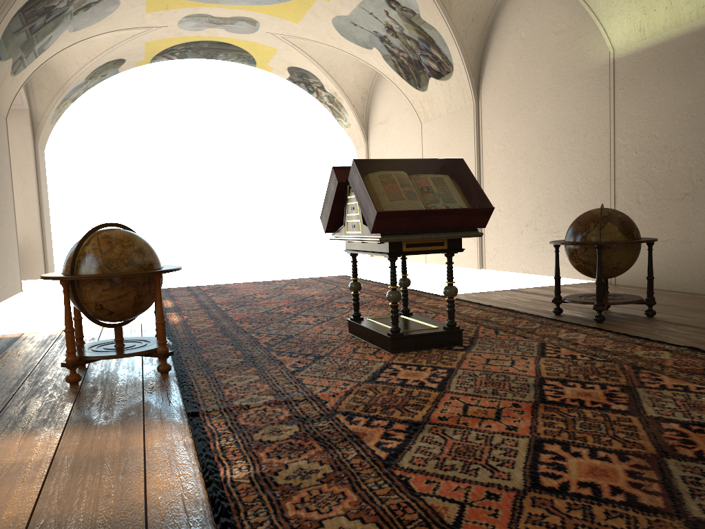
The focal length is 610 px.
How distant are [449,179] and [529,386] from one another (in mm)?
2388

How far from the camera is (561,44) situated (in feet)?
40.4

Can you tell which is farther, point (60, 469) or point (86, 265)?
point (86, 265)

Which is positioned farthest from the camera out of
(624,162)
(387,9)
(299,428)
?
(387,9)

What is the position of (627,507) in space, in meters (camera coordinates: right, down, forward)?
(1.22, 1.02, 2.71)

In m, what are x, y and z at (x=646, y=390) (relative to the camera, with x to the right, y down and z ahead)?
(2.14, 0.83, 4.46)

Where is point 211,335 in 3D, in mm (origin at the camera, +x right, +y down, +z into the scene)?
(-1747, 724, 7576)

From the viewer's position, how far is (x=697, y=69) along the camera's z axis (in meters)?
9.32

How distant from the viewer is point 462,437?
3681 millimetres

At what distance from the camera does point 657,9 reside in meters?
9.80

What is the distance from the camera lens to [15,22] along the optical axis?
12.2 m

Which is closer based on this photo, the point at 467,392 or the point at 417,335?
the point at 467,392

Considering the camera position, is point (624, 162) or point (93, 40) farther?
point (93, 40)

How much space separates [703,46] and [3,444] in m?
10.3

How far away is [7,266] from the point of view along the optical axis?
44.7 ft

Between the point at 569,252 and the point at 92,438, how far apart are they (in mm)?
5989

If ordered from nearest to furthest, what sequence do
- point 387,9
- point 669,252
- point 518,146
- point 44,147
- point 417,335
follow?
point 417,335
point 669,252
point 518,146
point 387,9
point 44,147

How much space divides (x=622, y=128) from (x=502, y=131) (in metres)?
3.95

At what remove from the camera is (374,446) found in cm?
359

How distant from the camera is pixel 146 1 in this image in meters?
15.6

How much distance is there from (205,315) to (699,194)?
784 centimetres

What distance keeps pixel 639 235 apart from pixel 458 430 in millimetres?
4947

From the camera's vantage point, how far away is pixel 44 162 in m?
20.5
